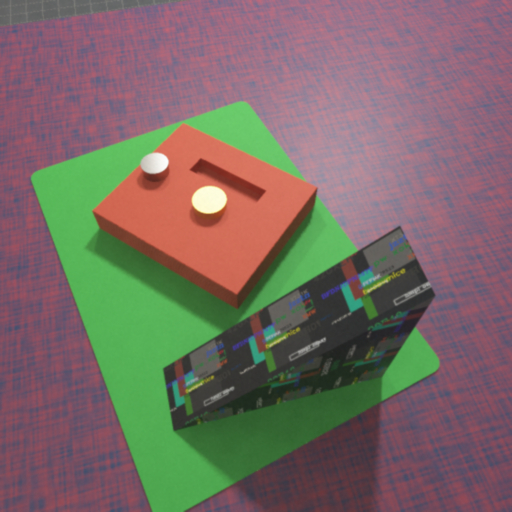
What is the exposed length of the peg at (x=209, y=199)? 0.01 metres.
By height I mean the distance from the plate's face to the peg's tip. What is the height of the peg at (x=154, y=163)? 0.01 metres.
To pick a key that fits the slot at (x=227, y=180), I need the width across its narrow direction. 0.02 metres.
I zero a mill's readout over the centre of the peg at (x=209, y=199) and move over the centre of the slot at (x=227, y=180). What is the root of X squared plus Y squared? 0.03 metres.
